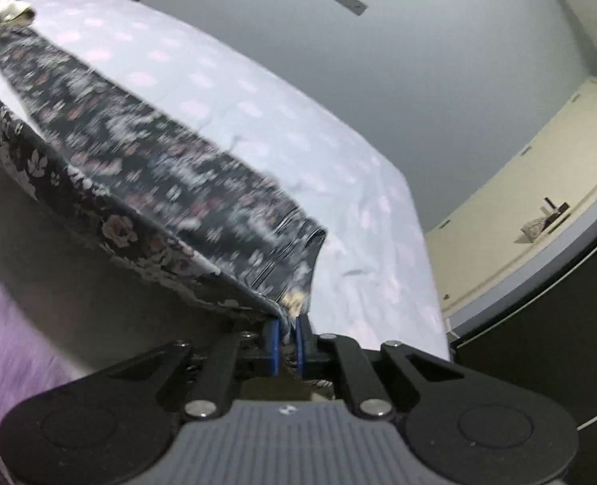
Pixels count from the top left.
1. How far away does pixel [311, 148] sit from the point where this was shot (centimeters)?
Maybe 76.5cm.
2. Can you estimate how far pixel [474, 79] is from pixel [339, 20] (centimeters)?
Somewhere around 102.5cm.
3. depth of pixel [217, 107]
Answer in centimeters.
Its depth is about 60.6cm.
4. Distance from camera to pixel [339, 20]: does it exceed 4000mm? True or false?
false
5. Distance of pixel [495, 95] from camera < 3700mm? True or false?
true
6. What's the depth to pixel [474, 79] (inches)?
It's 63.2in away.
